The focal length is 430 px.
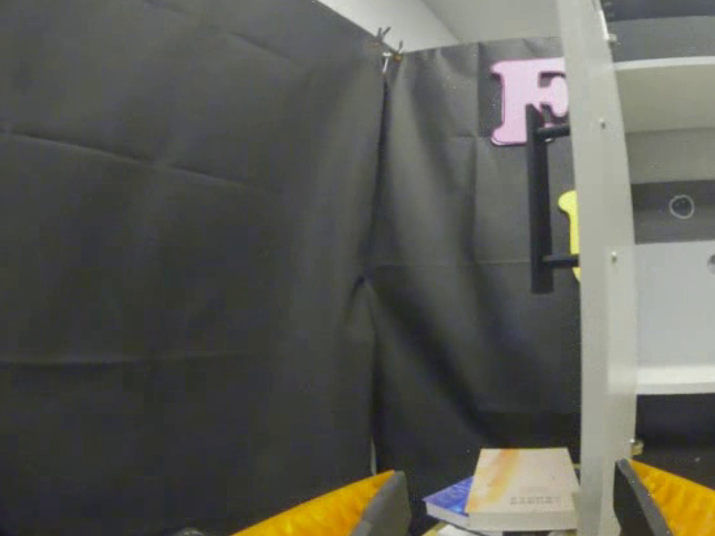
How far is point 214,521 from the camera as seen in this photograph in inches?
28.49

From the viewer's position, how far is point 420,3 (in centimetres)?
233.3

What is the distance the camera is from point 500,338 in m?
0.945

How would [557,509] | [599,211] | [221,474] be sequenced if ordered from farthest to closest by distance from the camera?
[221,474]
[557,509]
[599,211]

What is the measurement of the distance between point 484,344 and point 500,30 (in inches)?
113.56

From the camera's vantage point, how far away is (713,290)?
497 millimetres

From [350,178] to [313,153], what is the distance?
0.137 meters

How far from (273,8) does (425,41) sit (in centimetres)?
178.8

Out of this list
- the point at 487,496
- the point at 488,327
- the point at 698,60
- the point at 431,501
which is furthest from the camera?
the point at 488,327

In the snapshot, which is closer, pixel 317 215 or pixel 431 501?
pixel 431 501

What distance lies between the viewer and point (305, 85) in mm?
1065

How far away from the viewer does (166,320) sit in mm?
771

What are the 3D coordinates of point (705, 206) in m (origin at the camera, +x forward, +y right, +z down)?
(0.506, 0.564, -0.122)

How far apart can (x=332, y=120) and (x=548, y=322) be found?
0.843m

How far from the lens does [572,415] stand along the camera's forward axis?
2.712ft

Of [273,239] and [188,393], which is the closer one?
[188,393]

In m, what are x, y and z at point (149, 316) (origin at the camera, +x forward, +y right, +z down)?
(0.747, -0.421, 0.102)

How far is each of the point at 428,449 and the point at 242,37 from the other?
1.328m

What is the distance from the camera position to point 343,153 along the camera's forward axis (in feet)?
3.733

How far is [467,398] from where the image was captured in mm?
985

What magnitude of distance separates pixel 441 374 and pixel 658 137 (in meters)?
0.809

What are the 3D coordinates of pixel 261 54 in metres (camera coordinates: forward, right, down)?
(0.959, -0.304, -0.618)

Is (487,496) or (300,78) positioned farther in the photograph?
(300,78)
